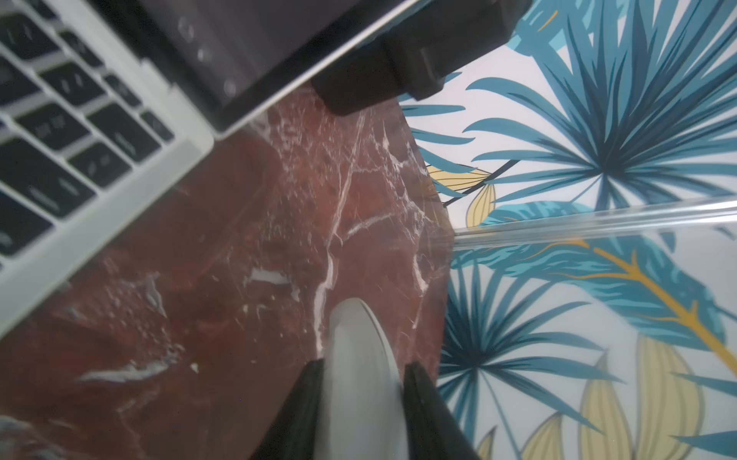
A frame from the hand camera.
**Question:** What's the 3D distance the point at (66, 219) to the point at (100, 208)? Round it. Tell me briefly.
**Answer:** The point at (100, 208) lies at a distance from the point at (66, 219) of about 0.01 m.

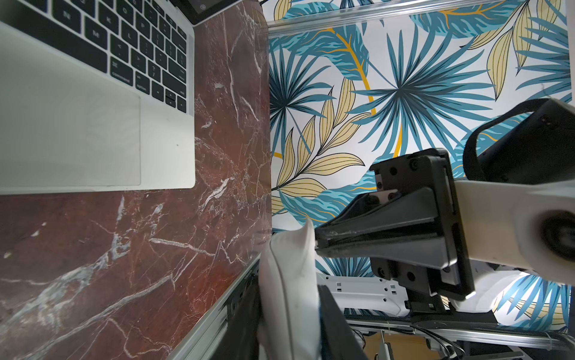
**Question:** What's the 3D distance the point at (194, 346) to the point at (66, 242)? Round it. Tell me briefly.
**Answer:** The point at (66, 242) lies at a distance from the point at (194, 346) of about 0.23 m.

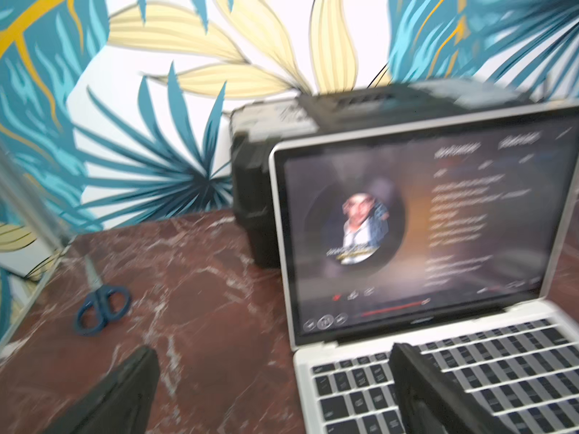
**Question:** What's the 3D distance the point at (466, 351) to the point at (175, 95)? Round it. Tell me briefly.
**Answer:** The point at (175, 95) lies at a distance from the point at (466, 351) of about 0.51 m.

